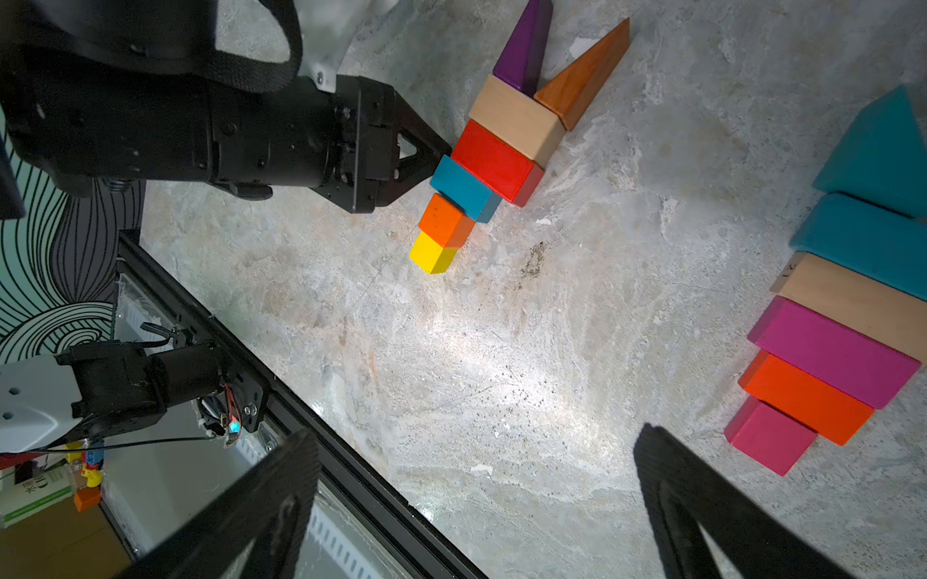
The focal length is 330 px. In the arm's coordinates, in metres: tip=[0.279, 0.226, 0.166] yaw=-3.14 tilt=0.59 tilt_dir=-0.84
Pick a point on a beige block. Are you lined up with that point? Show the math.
Beige block: at (507, 111)
Going straight down, the gripper lands at: (561, 352)
Gap right in the image ≈ -0.035 m
Gap up in the image ≈ 0.158 m
Image right, in the arm's axes = (cos(yaw), sin(yaw)) = (cos(-3.14), sin(-3.14)) = (-1.000, -0.002)
Image up, in the arm's axes = (-sin(yaw), cos(yaw)) = (0.002, -1.000)
Move = gap right × image right + gap up × image up = -0.035 × (-1.000, -0.002) + 0.158 × (0.002, -1.000) = (0.035, -0.158) m
Goal = tip + move = (0.279, 0.226) + (0.035, -0.158) = (0.314, 0.068) m
Length of the move = √(0.035² + (-0.158)²) = 0.162 m
Lined up (within 0.02 m)? 0.162 ≥ 0.02, so no
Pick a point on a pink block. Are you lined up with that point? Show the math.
Pink block: at (841, 356)
Going straight down, the gripper lands at: (561, 352)
Gap right in the image ≈ 0.146 m
Gap up in the image ≈ 0.016 m
Image right, in the arm's axes = (cos(yaw), sin(yaw)) = (cos(-3.14), sin(-3.14)) = (-1.000, -0.002)
Image up, in the arm's axes = (-sin(yaw), cos(yaw)) = (0.002, -1.000)
Move = gap right × image right + gap up × image up = 0.146 × (-1.000, -0.002) + 0.016 × (0.002, -1.000) = (-0.146, -0.016) m
Goal = tip + move = (0.279, 0.226) + (-0.146, -0.016) = (0.133, 0.210) m
Length of the move = √((-0.146)² + (-0.016)²) = 0.147 m
Lined up (within 0.02 m)? 0.147 ≥ 0.02, so no
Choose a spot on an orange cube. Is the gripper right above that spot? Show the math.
Orange cube: at (445, 224)
Going straight down, the gripper lands at: (561, 352)
Gap right in the image ≈ -0.084 m
Gap up in the image ≈ 0.090 m
Image right, in the arm's axes = (cos(yaw), sin(yaw)) = (cos(-3.14), sin(-3.14)) = (-1.000, -0.002)
Image up, in the arm's axes = (-sin(yaw), cos(yaw)) = (0.002, -1.000)
Move = gap right × image right + gap up × image up = -0.084 × (-1.000, -0.002) + 0.090 × (0.002, -1.000) = (0.084, -0.090) m
Goal = tip + move = (0.279, 0.226) + (0.084, -0.090) = (0.363, 0.136) m
Length of the move = √(0.084² + (-0.090)²) = 0.123 m
Lined up (within 0.02 m)? 0.123 ≥ 0.02, so no
